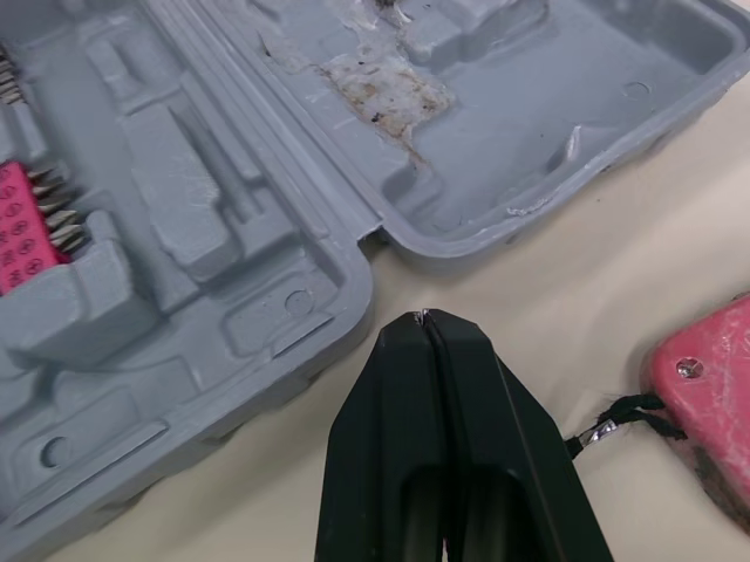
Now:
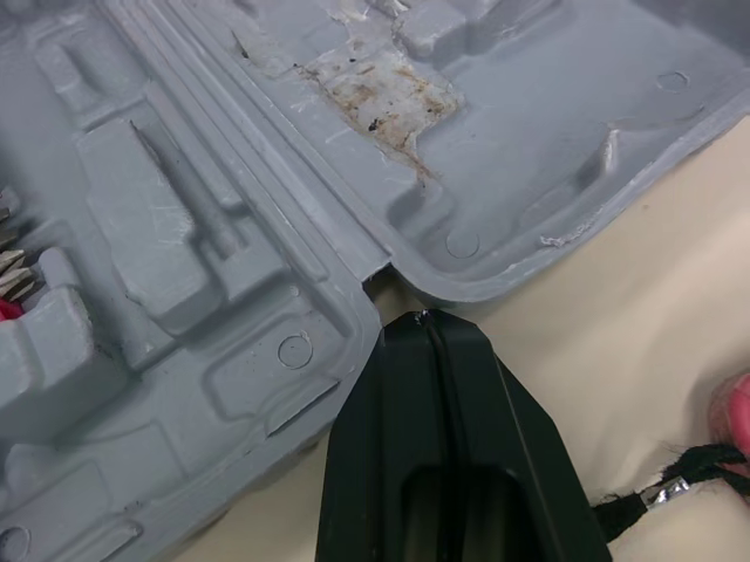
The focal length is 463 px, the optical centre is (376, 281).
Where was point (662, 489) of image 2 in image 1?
[596, 431]
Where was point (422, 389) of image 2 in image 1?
on the gripper
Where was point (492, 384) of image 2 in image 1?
on the gripper
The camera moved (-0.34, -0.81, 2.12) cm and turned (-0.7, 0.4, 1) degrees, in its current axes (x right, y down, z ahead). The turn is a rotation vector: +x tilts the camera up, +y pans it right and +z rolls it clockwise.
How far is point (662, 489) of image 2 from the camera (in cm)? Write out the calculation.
Match in image 1: (596, 431)
Lens distortion: small
With the camera's turn undone = (596, 431) rotated by (0.7, -0.4, -1) degrees = (594, 420)
Disparity in y = 420 - 489 = -69 px
Pixels from centre = 420 - 281 = 139 px
Depth = (focal length * move down - pixels from centre * move ahead) / disparity = (463 * (-0.81) - 139 * 2.12) / (-69) = (-375.03 - 294.68) / (-69) = -669.71 / (-69) = 9.7 cm
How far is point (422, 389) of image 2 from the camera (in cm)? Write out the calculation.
Match in image 1: it moves with the camera, so can't triangulate
Estimated depth ~ 6.6 cm
